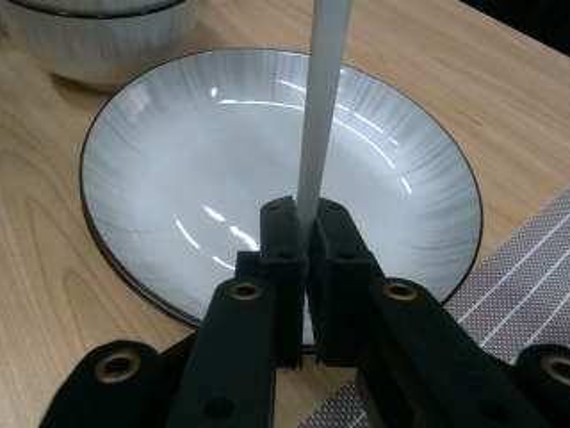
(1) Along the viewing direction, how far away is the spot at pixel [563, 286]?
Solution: 8.2 in.
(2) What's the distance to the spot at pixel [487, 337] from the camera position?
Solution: 7.1 in.
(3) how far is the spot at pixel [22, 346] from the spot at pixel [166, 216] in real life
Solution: 3.0 in.
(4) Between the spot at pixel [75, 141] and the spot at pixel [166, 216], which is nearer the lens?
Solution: The spot at pixel [166, 216].
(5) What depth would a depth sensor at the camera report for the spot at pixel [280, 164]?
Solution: 8.4 in.
